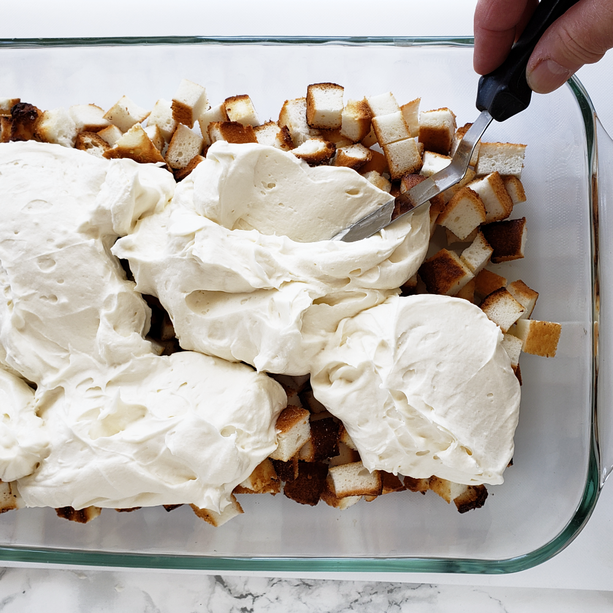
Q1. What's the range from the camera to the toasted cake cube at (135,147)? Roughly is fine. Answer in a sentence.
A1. The camera is 393mm from the toasted cake cube at (135,147).

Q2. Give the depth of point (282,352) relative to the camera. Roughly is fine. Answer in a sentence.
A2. It's roughly 353mm from the lens.

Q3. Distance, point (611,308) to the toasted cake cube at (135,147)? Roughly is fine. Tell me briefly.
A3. Approximately 234mm.

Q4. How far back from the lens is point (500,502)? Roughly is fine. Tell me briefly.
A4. About 401mm.

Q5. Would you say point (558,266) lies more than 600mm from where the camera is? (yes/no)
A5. no

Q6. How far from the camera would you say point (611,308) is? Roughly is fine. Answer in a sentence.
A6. I'd estimate 389mm.

